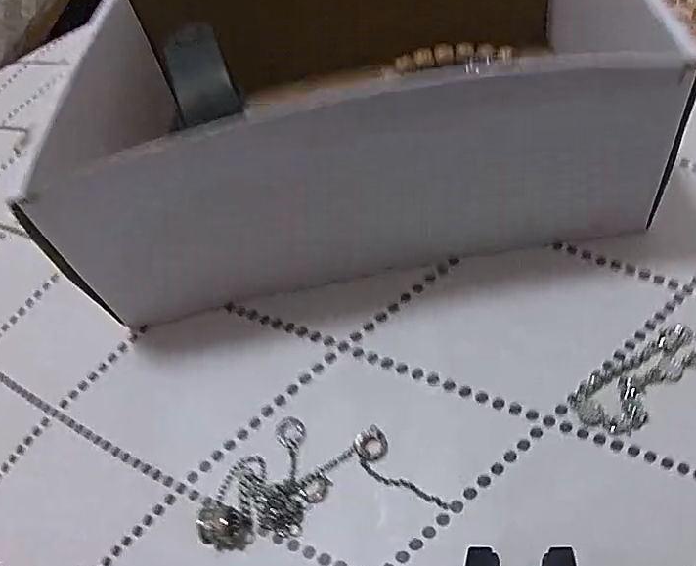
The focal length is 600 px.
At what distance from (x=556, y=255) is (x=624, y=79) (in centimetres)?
6.7

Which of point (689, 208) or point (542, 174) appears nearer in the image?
point (542, 174)

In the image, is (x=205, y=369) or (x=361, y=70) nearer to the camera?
(x=205, y=369)

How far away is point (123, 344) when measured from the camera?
7.80 inches

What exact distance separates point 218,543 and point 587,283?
13.2 centimetres

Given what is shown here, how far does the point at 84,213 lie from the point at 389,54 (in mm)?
151

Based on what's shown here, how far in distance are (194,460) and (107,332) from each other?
64mm

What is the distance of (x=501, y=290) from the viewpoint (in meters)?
0.177

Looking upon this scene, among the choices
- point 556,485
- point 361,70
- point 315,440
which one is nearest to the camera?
point 556,485

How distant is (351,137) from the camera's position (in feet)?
0.466

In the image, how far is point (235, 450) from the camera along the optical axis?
0.167 metres

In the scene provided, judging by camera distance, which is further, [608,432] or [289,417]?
[289,417]

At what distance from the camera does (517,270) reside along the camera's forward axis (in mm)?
179

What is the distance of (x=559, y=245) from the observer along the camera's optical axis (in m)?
0.182

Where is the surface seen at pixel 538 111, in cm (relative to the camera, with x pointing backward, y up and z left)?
(-13.8, 4.3, -4.4)

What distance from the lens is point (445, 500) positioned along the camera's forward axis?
0.475ft

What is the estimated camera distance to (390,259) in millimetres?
184

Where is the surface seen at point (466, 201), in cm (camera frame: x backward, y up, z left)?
(-16.5, 2.3, -3.2)

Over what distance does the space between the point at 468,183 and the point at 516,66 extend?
0.039 meters

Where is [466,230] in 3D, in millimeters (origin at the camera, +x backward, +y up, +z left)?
(-176, 16, -35)

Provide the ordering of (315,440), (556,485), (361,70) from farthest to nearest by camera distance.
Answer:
1. (361,70)
2. (315,440)
3. (556,485)

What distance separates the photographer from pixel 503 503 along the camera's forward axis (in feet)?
0.462

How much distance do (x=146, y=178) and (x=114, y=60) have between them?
91 millimetres
